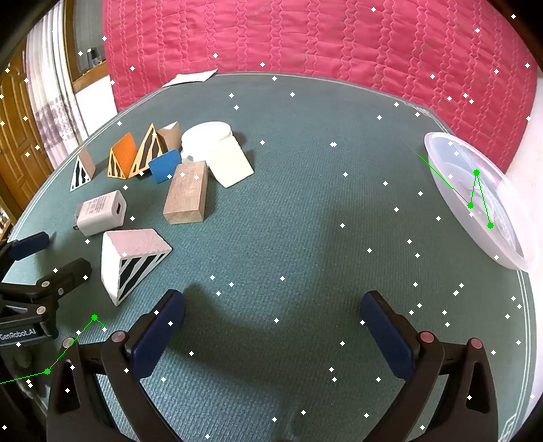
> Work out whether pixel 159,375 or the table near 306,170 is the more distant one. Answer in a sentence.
For pixel 159,375 versus the table near 306,170, the deeper object is the table near 306,170.
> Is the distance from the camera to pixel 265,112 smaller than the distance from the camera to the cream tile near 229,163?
nope
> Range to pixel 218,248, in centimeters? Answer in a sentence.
The camera sees pixel 218,248 at a depth of 13.2 centimetres.
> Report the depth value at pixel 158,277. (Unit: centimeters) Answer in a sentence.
From the viewpoint of this photo, pixel 158,277 is 11.8 centimetres away.
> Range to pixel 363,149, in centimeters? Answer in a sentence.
The distance from the camera to pixel 363,149 comes out to 20.9 centimetres.
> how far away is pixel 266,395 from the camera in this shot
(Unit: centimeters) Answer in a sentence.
Seen from the camera, pixel 266,395 lies at a depth of 8.0 centimetres.
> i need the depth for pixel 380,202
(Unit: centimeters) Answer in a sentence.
The distance between the lens and pixel 380,202 is 15.9 centimetres.
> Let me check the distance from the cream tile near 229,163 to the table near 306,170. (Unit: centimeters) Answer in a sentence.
The 3D distance between the cream tile near 229,163 and the table near 306,170 comes to 6.7 centimetres.
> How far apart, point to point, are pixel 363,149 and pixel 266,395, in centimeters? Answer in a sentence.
distance from pixel 363,149 to pixel 266,395 is roughly 23.9 centimetres
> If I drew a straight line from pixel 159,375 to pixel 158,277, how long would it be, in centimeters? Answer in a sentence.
The real-world distance between pixel 159,375 and pixel 158,277 is approximately 6.2 centimetres.
